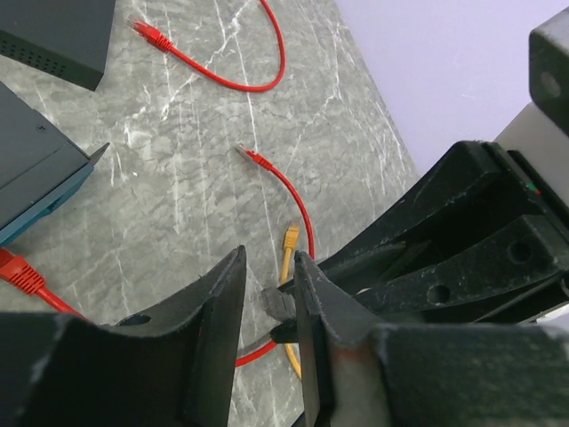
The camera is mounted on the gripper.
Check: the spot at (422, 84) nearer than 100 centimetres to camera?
Yes.
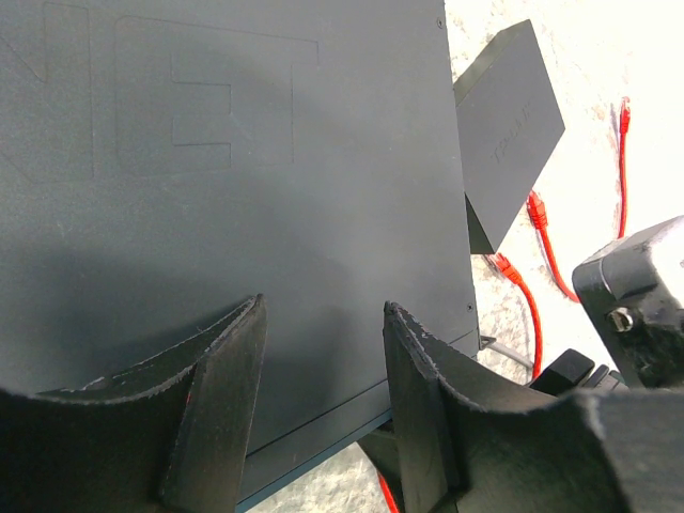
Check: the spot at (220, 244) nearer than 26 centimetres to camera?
Yes.
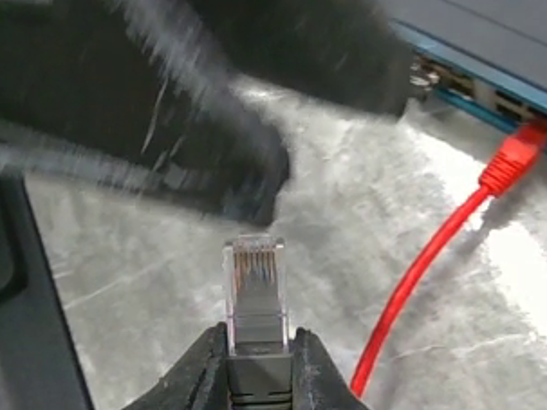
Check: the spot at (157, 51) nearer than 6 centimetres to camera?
No.
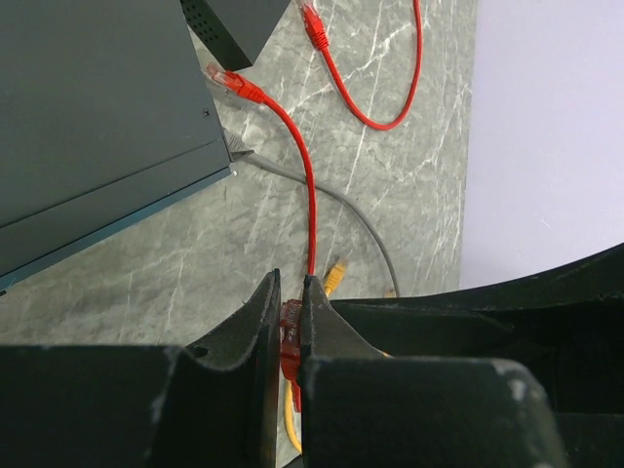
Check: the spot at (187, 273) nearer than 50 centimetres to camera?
Yes.
